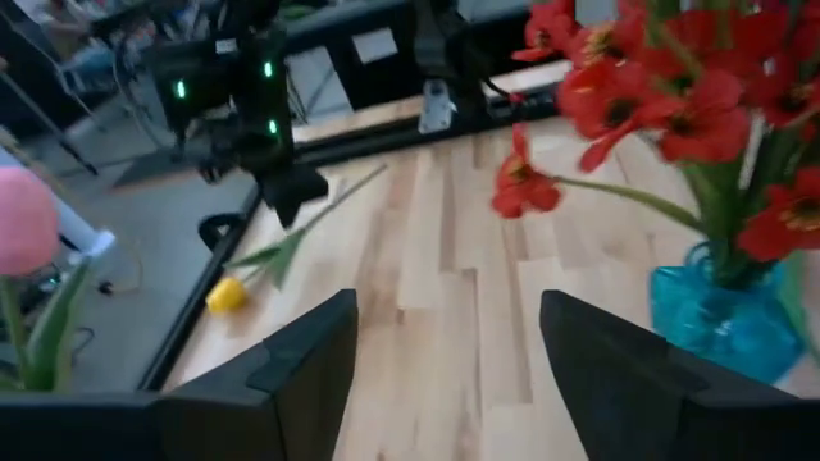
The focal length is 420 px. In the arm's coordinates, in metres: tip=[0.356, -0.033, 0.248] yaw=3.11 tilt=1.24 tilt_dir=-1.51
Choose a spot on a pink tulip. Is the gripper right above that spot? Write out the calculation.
Pink tulip: at (30, 219)
Spot straight below the gripper: below the image
Offset right in the image ~ -0.174 m
Offset up in the image ~ 0.068 m
Image right, in the arm's axes = (cos(yaw), sin(yaw)) = (cos(3.11), sin(3.11)) = (-1.000, 0.032)
Image up, in the arm's axes = (-sin(yaw), cos(yaw)) = (-0.032, -1.000)
Move = offset right * image right + offset up * image up = -0.174 * (-1.000, 0.032) + 0.068 * (-0.032, -1.000) = (0.172, -0.074) m
Goal = tip + move = (0.356, -0.033) + (0.172, -0.074) = (0.528, -0.107) m
Distance to move = sqrt(0.172**2 + (-0.074)**2) = 0.187 m
Lined up (within 0.02 m)? 0.187 >= 0.02, so no
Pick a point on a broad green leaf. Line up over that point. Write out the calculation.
Broad green leaf: at (53, 334)
Spot straight below the gripper: below the image
Offset right in the image ~ -0.201 m
Offset up in the image ~ 0.052 m
Image right, in the arm's axes = (cos(yaw), sin(yaw)) = (cos(3.11), sin(3.11)) = (-1.000, 0.032)
Image up, in the arm's axes = (-sin(yaw), cos(yaw)) = (-0.032, -1.000)
Move = offset right * image right + offset up * image up = -0.201 * (-1.000, 0.032) + 0.052 * (-0.032, -1.000) = (0.199, -0.058) m
Goal = tip + move = (0.356, -0.033) + (0.199, -0.058) = (0.555, -0.091) m
Distance to move = sqrt(0.199**2 + (-0.058)**2) = 0.207 m
Lined up before moving (within 0.02 m)? 0.207 >= 0.02, so no
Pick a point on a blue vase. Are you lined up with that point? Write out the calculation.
Blue vase: at (724, 324)
Spot straight below the gripper: below the image
Offset right in the image ~ 0.137 m
Offset up in the image ~ 0.080 m
Image right, in the arm's axes = (cos(yaw), sin(yaw)) = (cos(3.11), sin(3.11)) = (-1.000, 0.032)
Image up, in the arm's axes = (-sin(yaw), cos(yaw)) = (-0.032, -1.000)
Move = offset right * image right + offset up * image up = 0.137 * (-1.000, 0.032) + 0.080 * (-0.032, -1.000) = (-0.140, -0.076) m
Goal = tip + move = (0.356, -0.033) + (-0.140, -0.076) = (0.216, -0.109) m
Distance to move = sqrt((-0.140)**2 + (-0.076)**2) = 0.159 m
Lined up (within 0.02 m)? 0.159 >= 0.02, so no
